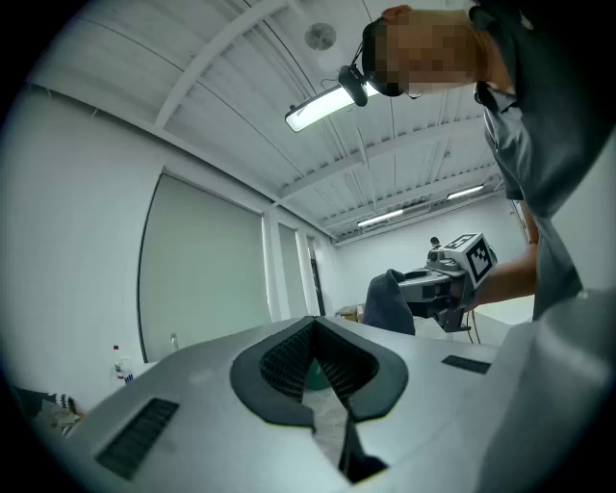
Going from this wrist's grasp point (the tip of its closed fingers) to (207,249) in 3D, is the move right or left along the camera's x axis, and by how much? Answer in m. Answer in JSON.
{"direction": "left", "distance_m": 1.108}

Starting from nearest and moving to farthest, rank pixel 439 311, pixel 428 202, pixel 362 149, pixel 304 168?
1. pixel 439 311
2. pixel 362 149
3. pixel 304 168
4. pixel 428 202

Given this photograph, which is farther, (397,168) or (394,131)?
(397,168)

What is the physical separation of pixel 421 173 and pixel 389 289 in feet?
11.216

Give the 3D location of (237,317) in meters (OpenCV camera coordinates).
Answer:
(-0.816, 0.793, 1.435)

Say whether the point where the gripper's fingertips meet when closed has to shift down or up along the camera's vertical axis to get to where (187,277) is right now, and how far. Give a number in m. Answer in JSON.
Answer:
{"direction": "down", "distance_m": 0.238}

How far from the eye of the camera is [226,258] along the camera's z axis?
61.47 inches

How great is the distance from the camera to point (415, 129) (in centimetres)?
140.9

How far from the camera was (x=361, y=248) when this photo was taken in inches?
156.30

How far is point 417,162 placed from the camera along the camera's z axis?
6.695 ft

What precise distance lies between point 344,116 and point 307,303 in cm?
300.8

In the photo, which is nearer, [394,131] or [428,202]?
[394,131]

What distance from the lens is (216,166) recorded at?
1.381 metres

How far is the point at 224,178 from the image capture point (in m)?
1.609

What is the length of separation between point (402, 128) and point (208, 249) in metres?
2.810

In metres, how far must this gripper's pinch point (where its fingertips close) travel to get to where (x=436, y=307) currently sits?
0.210

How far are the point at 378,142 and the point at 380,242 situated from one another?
273.7cm

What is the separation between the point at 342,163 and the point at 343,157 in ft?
0.311

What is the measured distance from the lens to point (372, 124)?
54.24 inches

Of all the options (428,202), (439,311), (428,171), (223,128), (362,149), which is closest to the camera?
(439,311)

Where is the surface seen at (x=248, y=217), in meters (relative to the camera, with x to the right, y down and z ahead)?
(-0.931, -0.445, 2.084)

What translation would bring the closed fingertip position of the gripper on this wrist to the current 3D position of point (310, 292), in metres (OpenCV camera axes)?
(-0.007, 0.864, 2.725)

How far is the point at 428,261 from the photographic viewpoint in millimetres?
224

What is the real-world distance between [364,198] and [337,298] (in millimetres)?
2475

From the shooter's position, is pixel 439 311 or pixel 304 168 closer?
pixel 439 311

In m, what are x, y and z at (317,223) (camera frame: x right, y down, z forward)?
(0.162, -0.543, 3.455)

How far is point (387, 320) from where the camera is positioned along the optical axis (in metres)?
0.148
